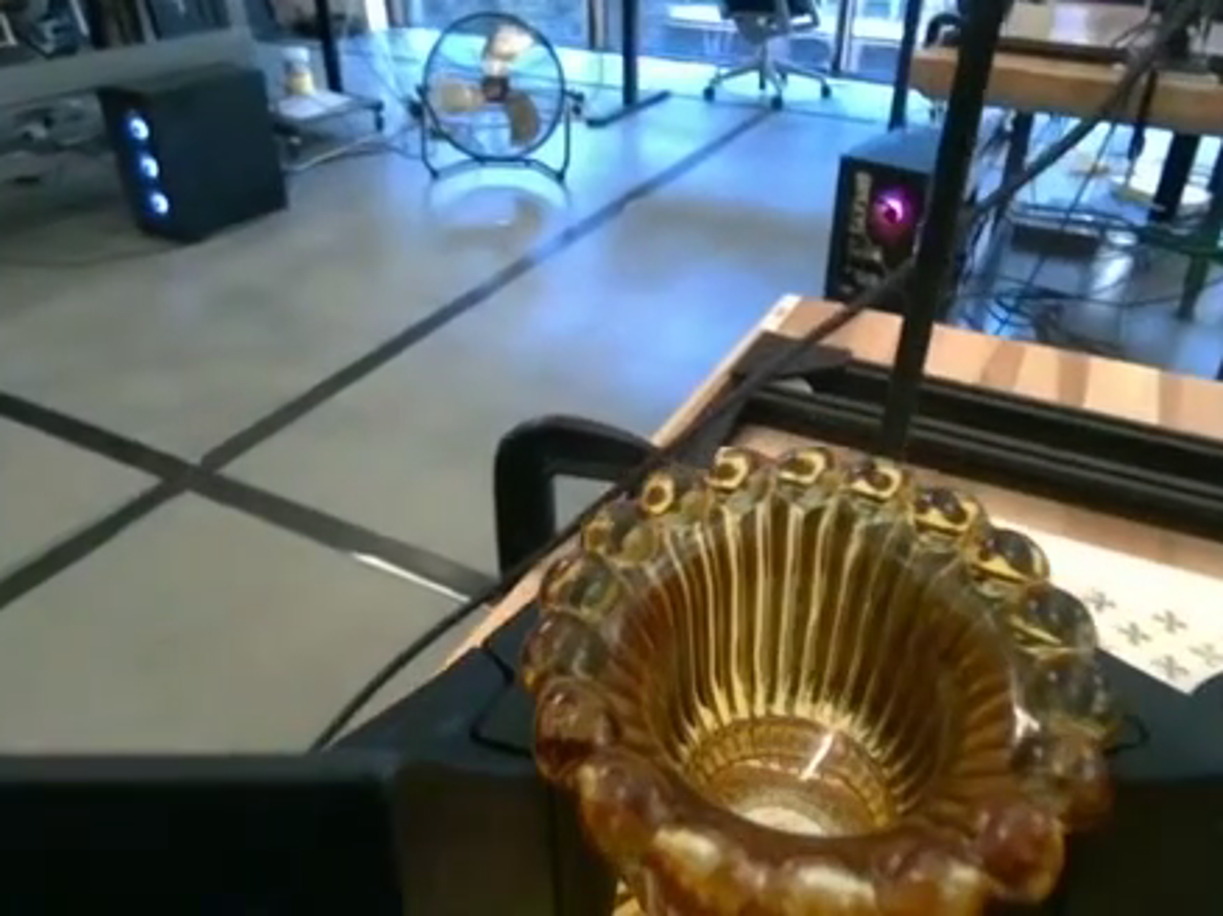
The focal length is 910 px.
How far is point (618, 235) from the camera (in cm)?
318.0
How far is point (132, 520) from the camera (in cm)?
179.5
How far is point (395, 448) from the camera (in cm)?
201.8
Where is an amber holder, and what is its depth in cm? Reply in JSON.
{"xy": [897, 691], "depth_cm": 8.9}
